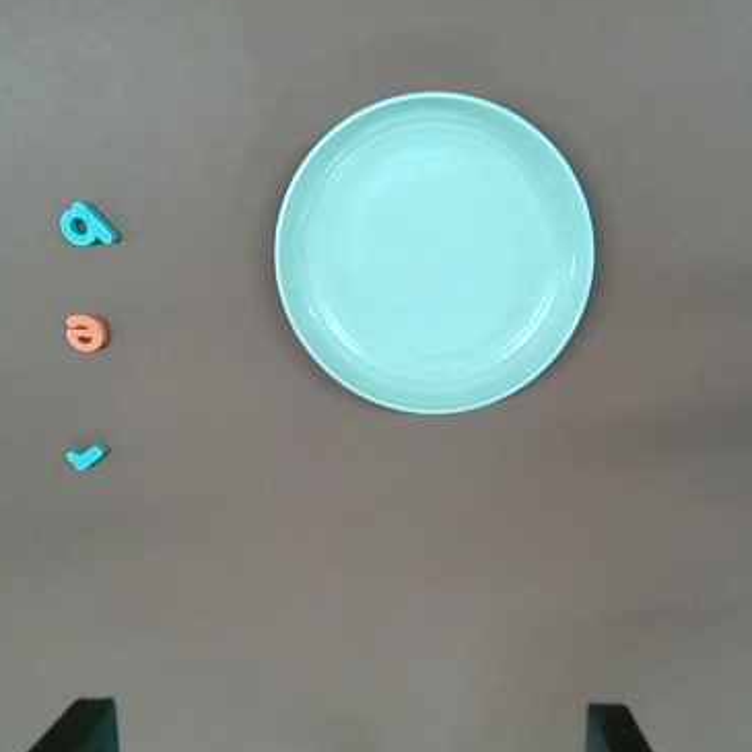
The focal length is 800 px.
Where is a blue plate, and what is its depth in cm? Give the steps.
Position in the image: (437, 244)
Endpoints: (434, 93), (434, 413)
Size in the image = 413 - 93 = 320 px
Real size: about 19.8 cm
Depth = focal length * real size / size in the image = 800 * 19.8 / 320 = 49.5 cm
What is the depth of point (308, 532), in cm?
59.2
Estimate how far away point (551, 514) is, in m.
0.581
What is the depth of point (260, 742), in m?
0.662
